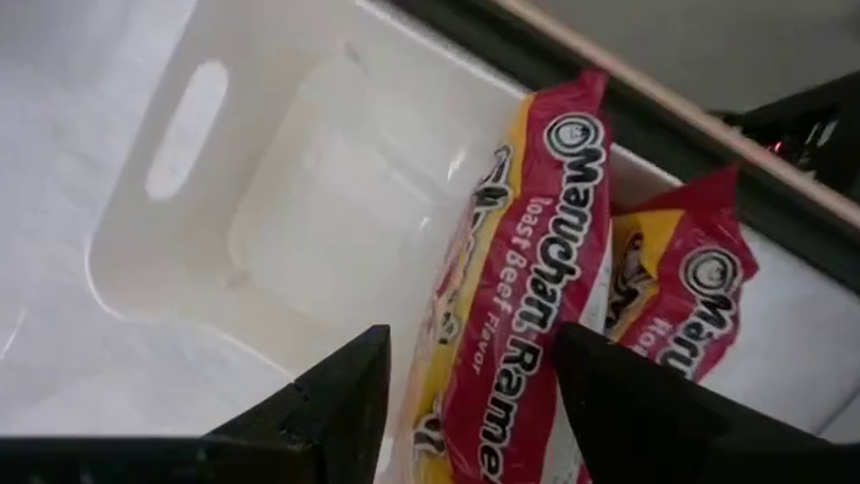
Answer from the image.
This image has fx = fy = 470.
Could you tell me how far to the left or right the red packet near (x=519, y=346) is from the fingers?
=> 0.01 m to the right.
